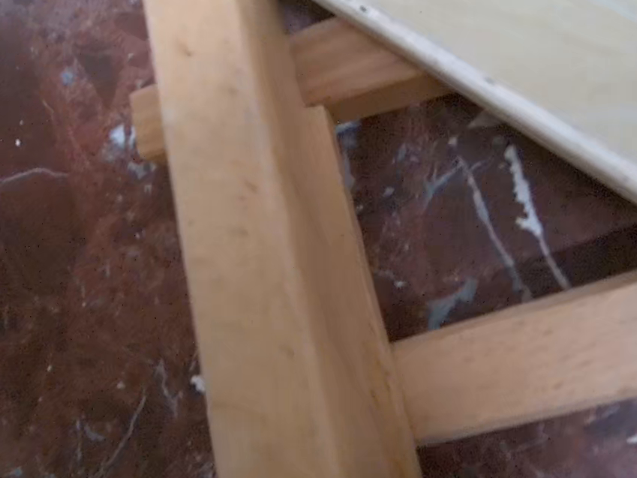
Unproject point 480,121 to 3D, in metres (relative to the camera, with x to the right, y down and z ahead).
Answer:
(0.038, -0.026, 0.114)

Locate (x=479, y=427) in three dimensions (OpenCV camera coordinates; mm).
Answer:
(31, 33, 95)

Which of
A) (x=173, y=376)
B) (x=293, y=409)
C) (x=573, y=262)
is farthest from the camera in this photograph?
(x=173, y=376)

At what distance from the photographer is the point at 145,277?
14.9cm

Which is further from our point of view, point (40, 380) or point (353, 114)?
point (40, 380)

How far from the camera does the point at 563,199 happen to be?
0.348 ft

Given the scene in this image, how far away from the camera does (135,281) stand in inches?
5.93

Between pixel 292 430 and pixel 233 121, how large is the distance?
47mm

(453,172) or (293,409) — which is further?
(453,172)

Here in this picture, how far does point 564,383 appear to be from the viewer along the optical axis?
89 mm

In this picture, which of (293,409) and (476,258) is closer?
(293,409)

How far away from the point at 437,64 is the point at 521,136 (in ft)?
0.10

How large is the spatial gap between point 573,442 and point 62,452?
0.14 m

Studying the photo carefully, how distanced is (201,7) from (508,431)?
102mm

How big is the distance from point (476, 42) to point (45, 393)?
15.3 cm

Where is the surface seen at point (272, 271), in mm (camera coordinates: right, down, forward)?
(-7, 4, 79)

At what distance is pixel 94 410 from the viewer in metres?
0.15

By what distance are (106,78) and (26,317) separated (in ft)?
0.24

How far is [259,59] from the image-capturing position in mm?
90

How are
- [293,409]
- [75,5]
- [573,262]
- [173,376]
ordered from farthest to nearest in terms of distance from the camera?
[75,5] → [173,376] → [573,262] → [293,409]

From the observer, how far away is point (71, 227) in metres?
0.16

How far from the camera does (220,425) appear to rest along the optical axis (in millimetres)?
78

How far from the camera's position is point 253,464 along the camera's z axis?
0.245ft
